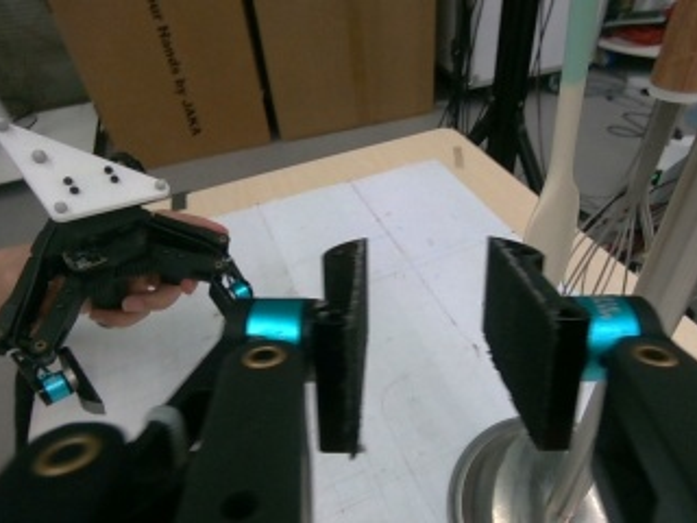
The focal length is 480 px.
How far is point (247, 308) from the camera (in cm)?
8.2
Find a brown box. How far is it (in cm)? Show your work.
Position in the image: (162, 51)
Endpoints: (88, 87), (252, 52)
Apparent span = sqrt((252 - 88)^2 + (87 - 52)^2) = 168 px
Real span: about 61.3 cm
Depth = focal length * real span / apparent span = 480 * 61.3 / 168 = 175.1 cm
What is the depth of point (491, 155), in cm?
158.7
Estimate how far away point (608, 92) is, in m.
2.359
